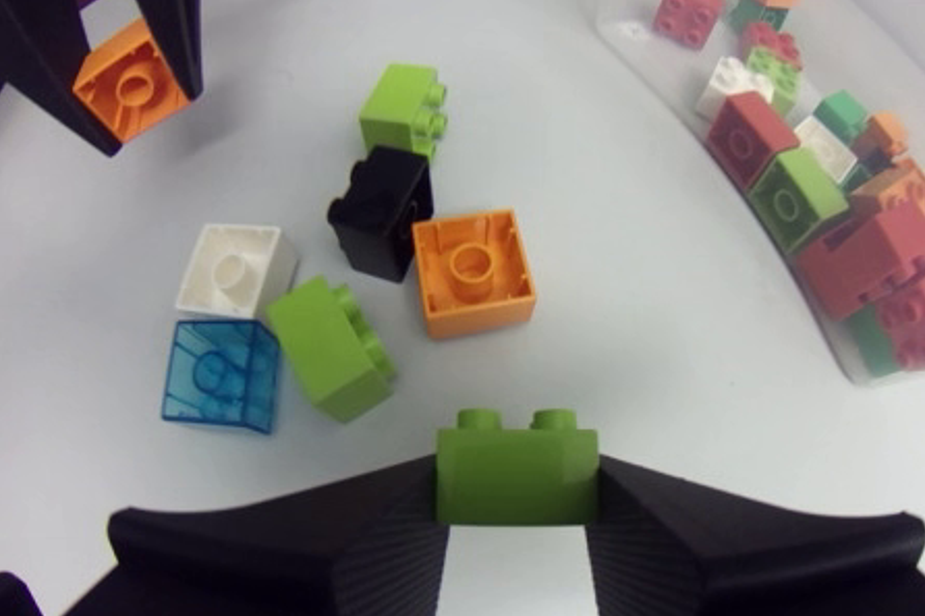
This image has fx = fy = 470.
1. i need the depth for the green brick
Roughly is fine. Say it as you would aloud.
Eighty-four millimetres.
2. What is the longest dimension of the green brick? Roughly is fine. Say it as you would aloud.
Thirty millimetres.
